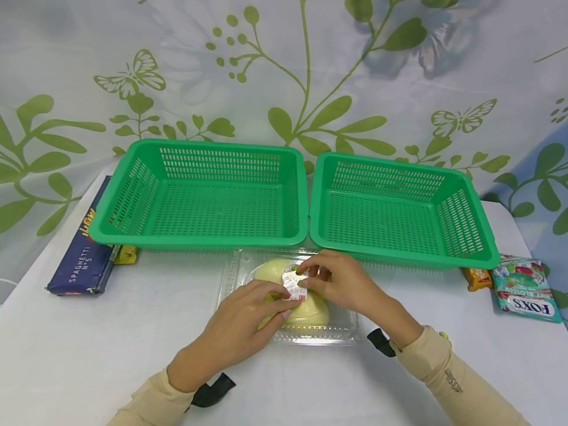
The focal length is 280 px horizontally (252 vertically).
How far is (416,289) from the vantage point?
0.54 m

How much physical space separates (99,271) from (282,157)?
0.41m

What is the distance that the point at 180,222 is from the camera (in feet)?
1.95

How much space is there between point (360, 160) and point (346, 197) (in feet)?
0.34

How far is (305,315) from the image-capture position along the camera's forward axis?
0.42 meters

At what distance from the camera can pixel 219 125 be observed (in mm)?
592

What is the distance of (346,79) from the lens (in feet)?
1.56

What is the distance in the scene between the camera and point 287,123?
57.2 cm

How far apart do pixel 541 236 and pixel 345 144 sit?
0.51 metres

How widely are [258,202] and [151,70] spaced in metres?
0.33

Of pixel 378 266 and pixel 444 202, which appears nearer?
pixel 378 266

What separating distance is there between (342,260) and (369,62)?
1.187ft

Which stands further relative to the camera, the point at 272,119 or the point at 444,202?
the point at 444,202

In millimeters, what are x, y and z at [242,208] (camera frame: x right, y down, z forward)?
(-92, -11, 624)

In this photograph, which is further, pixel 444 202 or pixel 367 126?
pixel 444 202

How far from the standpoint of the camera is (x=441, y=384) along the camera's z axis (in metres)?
0.32

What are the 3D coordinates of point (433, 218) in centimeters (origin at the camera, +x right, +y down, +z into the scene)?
(36.2, 1.5, 64.4)

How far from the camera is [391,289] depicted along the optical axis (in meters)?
0.55

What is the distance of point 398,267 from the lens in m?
0.56

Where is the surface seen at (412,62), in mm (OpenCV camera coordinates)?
(213, -277, 445)

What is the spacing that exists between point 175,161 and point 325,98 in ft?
1.19
